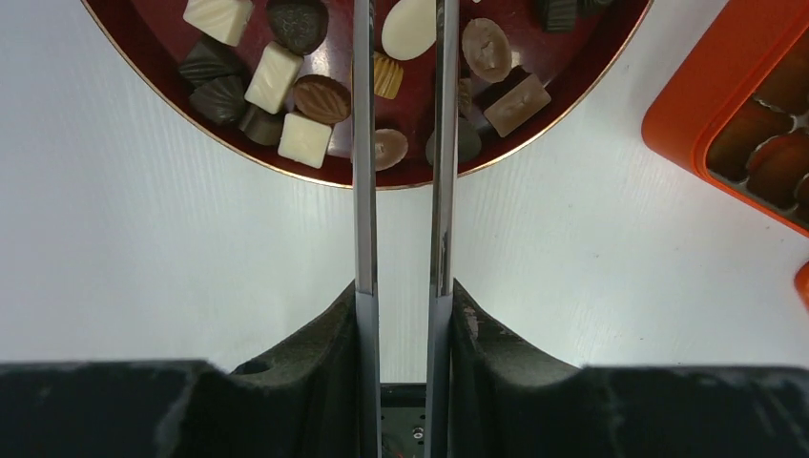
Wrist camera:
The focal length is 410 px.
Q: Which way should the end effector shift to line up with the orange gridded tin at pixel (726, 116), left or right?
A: right
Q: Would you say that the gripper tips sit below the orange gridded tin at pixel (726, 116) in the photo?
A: yes
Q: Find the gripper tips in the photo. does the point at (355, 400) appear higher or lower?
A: lower
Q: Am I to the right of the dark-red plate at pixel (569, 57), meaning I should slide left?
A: no
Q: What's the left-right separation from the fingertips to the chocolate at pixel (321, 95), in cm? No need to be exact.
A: 5 centimetres to the left
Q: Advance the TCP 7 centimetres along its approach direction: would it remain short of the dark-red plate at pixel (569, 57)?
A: yes
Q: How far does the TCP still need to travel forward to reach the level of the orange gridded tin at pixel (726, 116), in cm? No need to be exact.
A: roughly 10 centimetres
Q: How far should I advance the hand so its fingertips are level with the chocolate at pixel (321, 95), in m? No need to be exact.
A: roughly 0.13 metres
